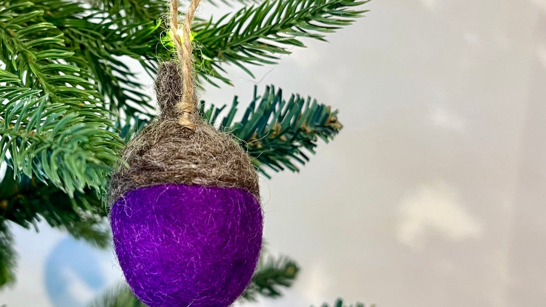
From the camera, how far is the brown felted acorn cap in centimetres? Round it. Reply in plain English.
=> The camera depth at the brown felted acorn cap is 30 cm.
distance the brown felted acorn cap near (180, 149) and the spot at (159, 298)
Measure in centimetres. Round it. Reply in plain English.
=> The distance separating the brown felted acorn cap near (180, 149) and the spot at (159, 298) is roughly 4 cm.
What's the distance to the felted acorn ornament near (185, 165) from the camera position in centimetres? Round it. Reply in plain English.
=> Measured from the camera, the felted acorn ornament near (185, 165) is 29 cm away.
What depth would a depth sensor at the camera report for the spot at (216, 196) in centimetres? Round it. Reply in plain English.
=> The camera sees the spot at (216, 196) at a depth of 29 cm.
Find the distance between the spot at (204, 188) and the camera. Measure in centimetres. Round it. Reply in plain English.
=> The spot at (204, 188) has a depth from the camera of 29 cm.
Distance of the spot at (250, 247) relative to the spot at (204, 188) in centimetres? Round it. Reply in plain English.
=> The distance from the spot at (204, 188) to the spot at (250, 247) is 2 cm.
I want to know how far the spot at (250, 247) is from the camera. Measure in centimetres. Round it. Reply in plain English.
=> The image puts the spot at (250, 247) at a depth of 30 cm.
How far does the spot at (159, 298) lie from the point of view of this shot in centimetres? Round it. Reply in plain English.
=> The spot at (159, 298) is at a depth of 30 cm.
